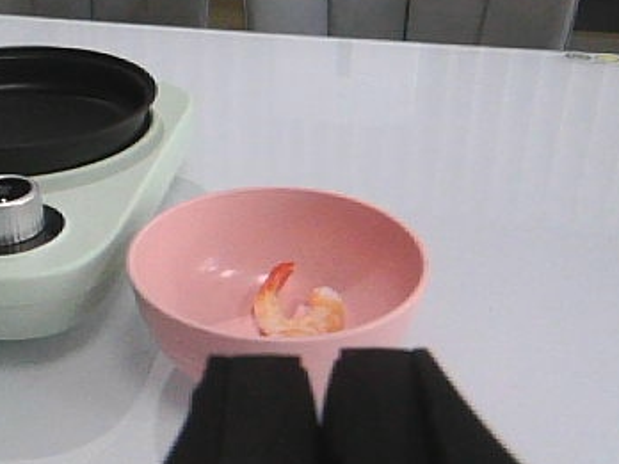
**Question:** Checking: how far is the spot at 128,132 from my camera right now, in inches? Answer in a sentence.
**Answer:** From the viewpoint of this photo, the spot at 128,132 is 18.4 in away.

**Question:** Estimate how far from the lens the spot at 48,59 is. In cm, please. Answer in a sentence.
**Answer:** The spot at 48,59 is at a depth of 56.2 cm.

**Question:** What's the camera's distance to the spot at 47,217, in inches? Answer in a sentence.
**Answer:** The spot at 47,217 is at a depth of 15.8 in.

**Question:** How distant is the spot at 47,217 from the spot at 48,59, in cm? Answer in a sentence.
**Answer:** The direct distance between the spot at 48,59 and the spot at 47,217 works out to 19.8 cm.

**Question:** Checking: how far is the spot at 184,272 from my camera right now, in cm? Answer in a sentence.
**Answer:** In this image, the depth of the spot at 184,272 is roughly 41.4 cm.

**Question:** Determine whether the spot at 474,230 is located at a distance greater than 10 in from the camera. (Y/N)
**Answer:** Y.

